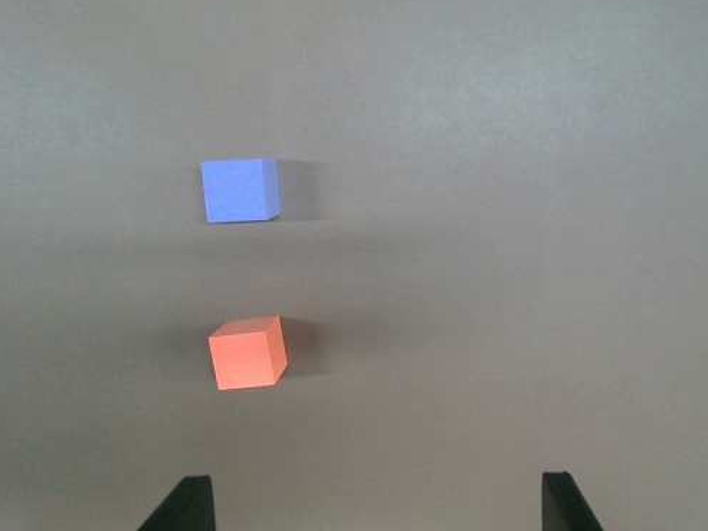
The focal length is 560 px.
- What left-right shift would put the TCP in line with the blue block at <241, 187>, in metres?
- Left by 0.156 meters
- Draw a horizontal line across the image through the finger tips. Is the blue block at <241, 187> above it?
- Yes
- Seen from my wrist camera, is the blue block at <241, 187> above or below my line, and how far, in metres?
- Up by 0.105 meters
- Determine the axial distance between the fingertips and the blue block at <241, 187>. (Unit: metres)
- 0.398 meters
